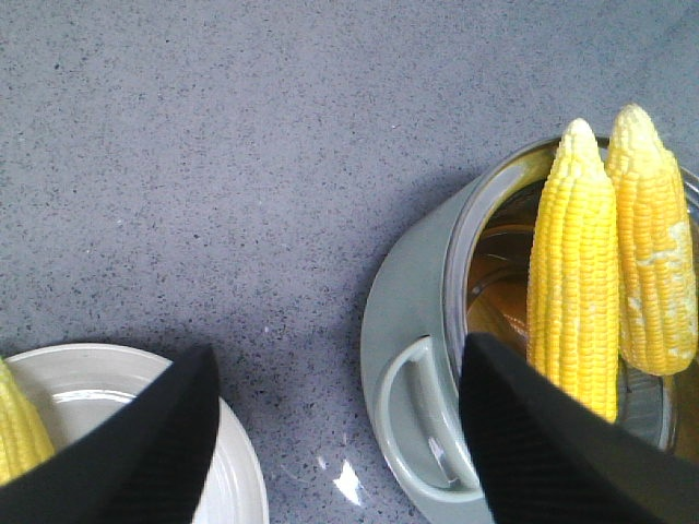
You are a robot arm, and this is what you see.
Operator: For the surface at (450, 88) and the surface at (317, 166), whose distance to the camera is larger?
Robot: the surface at (450, 88)
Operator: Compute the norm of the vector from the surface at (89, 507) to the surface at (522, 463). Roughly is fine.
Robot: around 6 cm
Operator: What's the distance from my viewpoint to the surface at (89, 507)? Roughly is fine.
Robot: around 6 cm
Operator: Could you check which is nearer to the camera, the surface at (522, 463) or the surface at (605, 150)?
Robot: the surface at (522, 463)
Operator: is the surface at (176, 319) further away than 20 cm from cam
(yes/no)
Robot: yes
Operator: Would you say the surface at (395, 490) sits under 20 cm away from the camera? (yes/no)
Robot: no
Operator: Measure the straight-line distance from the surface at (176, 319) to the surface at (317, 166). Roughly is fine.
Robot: around 16 cm
